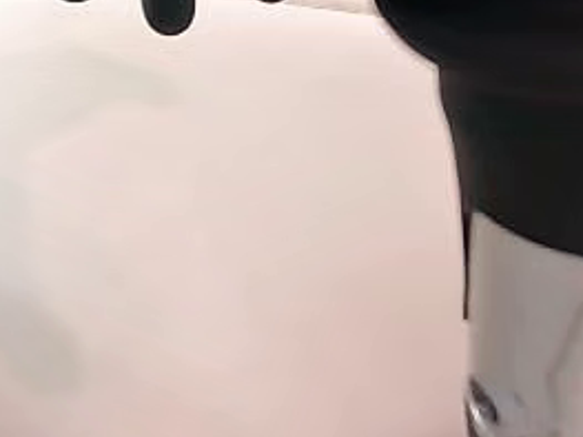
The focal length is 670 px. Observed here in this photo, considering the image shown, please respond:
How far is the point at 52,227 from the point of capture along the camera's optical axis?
8.41 inches

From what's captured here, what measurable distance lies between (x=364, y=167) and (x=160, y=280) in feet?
0.302

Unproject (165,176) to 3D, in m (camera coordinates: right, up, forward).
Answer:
(-0.044, 0.015, 0.230)

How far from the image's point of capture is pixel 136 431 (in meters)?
0.228

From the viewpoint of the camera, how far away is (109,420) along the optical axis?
224 millimetres

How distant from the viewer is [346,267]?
0.870 ft

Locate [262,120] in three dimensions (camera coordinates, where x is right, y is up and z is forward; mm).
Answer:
(-11, 37, 246)

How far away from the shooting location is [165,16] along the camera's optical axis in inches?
6.69

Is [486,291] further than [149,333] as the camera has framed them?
No

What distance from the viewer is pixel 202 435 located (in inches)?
9.39

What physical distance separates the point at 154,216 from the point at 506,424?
0.165 m

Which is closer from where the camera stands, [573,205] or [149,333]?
[573,205]

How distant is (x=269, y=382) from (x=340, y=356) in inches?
1.21

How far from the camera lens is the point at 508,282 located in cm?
7.0

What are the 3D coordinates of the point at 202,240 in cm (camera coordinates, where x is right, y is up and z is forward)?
(-3.1, -0.7, 23.7)

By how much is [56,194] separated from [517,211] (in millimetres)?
179

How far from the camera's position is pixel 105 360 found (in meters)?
0.222

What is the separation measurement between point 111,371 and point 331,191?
4.02 inches

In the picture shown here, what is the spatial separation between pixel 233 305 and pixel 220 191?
0.132ft

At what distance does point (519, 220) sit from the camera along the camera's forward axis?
6.4 cm
